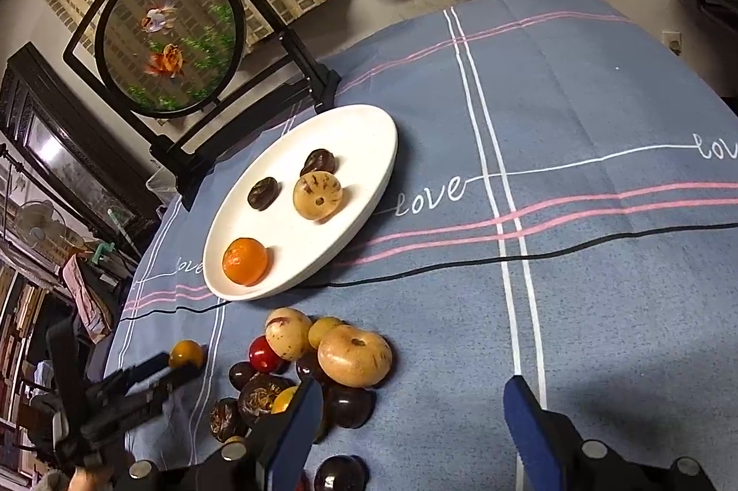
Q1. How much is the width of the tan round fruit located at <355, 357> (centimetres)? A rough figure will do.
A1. 5 cm

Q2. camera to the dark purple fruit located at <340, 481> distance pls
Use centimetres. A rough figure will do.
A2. 18 cm

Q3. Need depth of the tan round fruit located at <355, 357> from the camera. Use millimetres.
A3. 199 mm

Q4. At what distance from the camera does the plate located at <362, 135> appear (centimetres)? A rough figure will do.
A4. 34 cm

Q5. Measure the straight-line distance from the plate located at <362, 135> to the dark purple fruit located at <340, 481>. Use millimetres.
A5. 330 mm

